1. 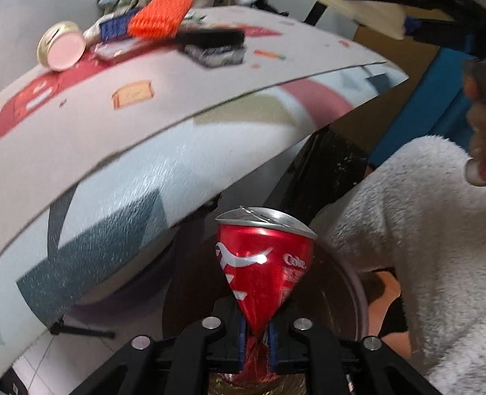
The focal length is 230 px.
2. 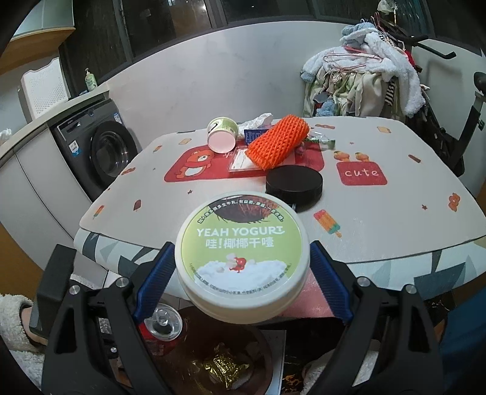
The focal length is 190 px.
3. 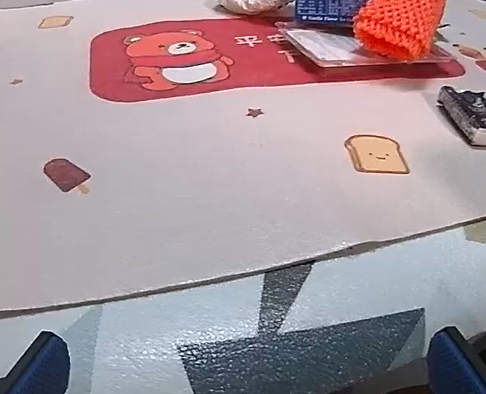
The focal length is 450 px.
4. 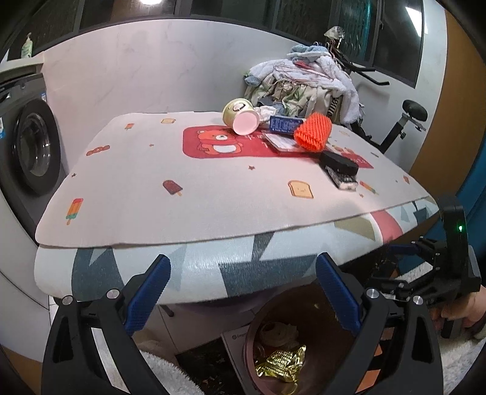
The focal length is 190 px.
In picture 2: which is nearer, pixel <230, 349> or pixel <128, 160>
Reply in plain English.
Pixel <230, 349> and pixel <128, 160> differ in depth, and the closer of them is pixel <230, 349>.

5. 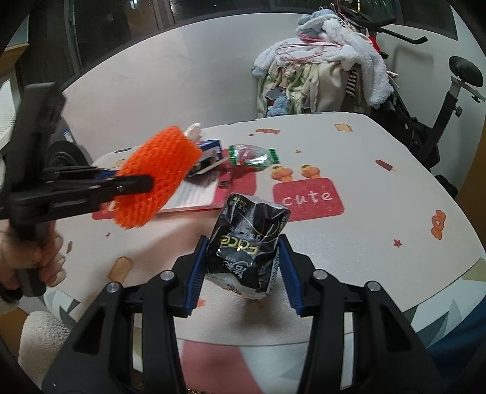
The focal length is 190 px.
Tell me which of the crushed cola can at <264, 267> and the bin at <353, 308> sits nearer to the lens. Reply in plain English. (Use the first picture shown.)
Comparing the crushed cola can at <264, 267> with the bin at <353, 308>, the nearer to the camera is the crushed cola can.

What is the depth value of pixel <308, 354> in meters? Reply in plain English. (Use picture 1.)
The distance from the camera to pixel <308, 354> is 0.059 m.

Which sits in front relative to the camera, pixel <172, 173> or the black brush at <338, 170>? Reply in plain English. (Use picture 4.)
Looking at pixel <172, 173> and the black brush at <338, 170>, the camera sits closer to pixel <172, 173>.

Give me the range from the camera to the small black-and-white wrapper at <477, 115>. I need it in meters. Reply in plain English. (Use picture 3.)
The range from the camera to the small black-and-white wrapper at <477, 115> is 0.314 m.

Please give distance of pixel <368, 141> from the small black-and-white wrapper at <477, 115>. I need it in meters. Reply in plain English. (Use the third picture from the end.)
Measured in 3D, the distance from pixel <368, 141> to the small black-and-white wrapper at <477, 115> is 0.101 m.

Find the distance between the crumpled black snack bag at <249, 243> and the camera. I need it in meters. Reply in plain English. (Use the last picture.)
Along the camera's viewing axis, the crumpled black snack bag at <249, 243> is 0.112 m out.

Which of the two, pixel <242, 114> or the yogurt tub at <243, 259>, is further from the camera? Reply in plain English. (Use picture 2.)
Of pixel <242, 114> and the yogurt tub at <243, 259>, the more remote from the camera is pixel <242, 114>.

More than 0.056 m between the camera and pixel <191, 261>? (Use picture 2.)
yes

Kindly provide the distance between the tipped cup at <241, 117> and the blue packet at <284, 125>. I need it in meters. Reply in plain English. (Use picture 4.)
The distance from the tipped cup at <241, 117> to the blue packet at <284, 125> is 0.107 m.

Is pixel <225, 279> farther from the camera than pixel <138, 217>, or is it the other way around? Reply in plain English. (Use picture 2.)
Depth comparison of pixel <225, 279> and pixel <138, 217>: the farther is pixel <138, 217>.

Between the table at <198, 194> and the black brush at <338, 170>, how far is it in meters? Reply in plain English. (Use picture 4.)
The direct distance between the black brush at <338, 170> and the table at <198, 194> works out to 0.271 m.

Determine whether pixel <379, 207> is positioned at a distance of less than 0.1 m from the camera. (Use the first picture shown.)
no

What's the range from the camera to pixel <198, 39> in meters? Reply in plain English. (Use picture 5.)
The camera is separated from pixel <198, 39> by 0.798 m.

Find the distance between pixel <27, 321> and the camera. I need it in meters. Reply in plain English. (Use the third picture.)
The camera's distance to pixel <27, 321> comes out to 0.184 m.

